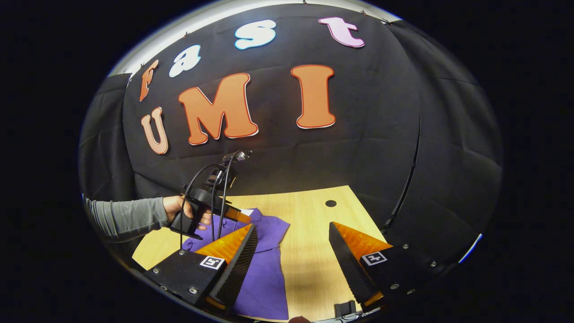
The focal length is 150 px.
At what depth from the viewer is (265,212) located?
0.644 metres

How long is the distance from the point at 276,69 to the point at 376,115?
18.66 inches

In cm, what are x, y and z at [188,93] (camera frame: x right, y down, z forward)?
(-43.7, -35.7, 44.0)

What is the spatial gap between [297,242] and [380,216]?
28.46 inches

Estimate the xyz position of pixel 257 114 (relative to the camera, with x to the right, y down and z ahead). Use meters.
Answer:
(-0.121, -0.227, 0.525)

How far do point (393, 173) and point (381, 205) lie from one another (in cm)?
25.9

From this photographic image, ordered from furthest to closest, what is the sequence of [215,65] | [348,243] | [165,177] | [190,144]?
[165,177] → [190,144] → [215,65] → [348,243]

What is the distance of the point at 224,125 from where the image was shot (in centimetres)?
53.8

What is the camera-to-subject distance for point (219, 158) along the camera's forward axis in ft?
2.077

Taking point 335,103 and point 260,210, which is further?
point 260,210

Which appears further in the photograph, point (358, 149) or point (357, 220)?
point (358, 149)

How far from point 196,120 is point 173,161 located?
338 mm

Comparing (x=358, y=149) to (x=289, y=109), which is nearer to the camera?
(x=289, y=109)

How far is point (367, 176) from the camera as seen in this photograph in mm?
697

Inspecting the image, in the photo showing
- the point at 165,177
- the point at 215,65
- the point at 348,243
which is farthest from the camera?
the point at 165,177

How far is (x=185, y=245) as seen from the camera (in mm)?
390

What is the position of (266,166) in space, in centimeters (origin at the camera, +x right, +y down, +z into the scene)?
(-10.3, 0.3, 67.2)

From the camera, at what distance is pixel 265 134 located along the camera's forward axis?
578 mm

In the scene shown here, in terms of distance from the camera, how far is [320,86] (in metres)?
0.461

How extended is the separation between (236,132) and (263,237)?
1.593ft

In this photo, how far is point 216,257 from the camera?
77 mm

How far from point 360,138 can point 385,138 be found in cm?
14.3

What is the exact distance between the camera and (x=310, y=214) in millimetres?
595
